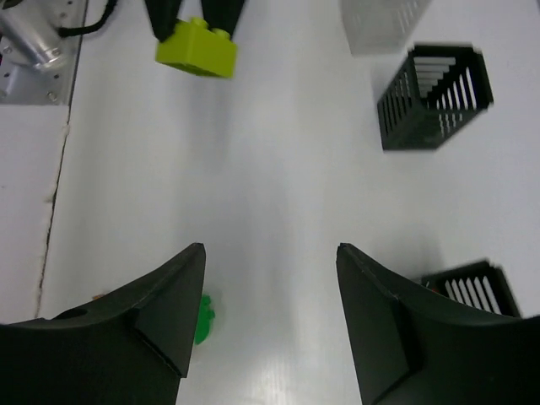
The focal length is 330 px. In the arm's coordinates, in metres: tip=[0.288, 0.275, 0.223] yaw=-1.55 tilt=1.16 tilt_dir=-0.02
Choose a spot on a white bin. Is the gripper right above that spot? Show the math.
White bin: pixel (380, 25)
Going straight down, the gripper lands at: (254, 288)
Offset right in the picture ≈ 0.156 m
Offset up in the picture ≈ 0.322 m
Picture right, in the arm's axes = (cos(yaw), sin(yaw)) = (cos(-1.55), sin(-1.55)) = (0.021, -1.000)
Picture up, in the arm's axes = (-sin(yaw), cos(yaw)) = (1.000, 0.021)
Move = offset right × picture right + offset up × picture up = 0.156 × (0.021, -1.000) + 0.322 × (1.000, 0.021) = (0.325, -0.149) m
New position = tip + move = (0.288, 0.275) + (0.325, -0.149) = (0.613, 0.126) m
Length of the move = √(0.325² + (-0.149)²) = 0.358 m
Lined up (within 0.02 m)? 0.358 ≥ 0.02, so no
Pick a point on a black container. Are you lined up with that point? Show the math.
Black container: pixel (440, 89)
Going straight down, the gripper lands at: (254, 288)
Offset right in the picture ≈ 0.232 m
Offset up in the picture ≈ 0.243 m
Picture right, in the arm's axes = (cos(yaw), sin(yaw)) = (cos(-1.55), sin(-1.55)) = (0.021, -1.000)
Picture up, in the arm's axes = (-sin(yaw), cos(yaw)) = (1.000, 0.021)
Move = offset right × picture right + offset up × picture up = 0.232 × (0.021, -1.000) + 0.243 × (1.000, 0.021) = (0.248, -0.227) m
New position = tip + move = (0.288, 0.275) + (0.248, -0.227) = (0.536, 0.048) m
Length of the move = √(0.248² + (-0.227)²) = 0.336 m
Lined up (within 0.02 m)? 0.336 ≥ 0.02, so no
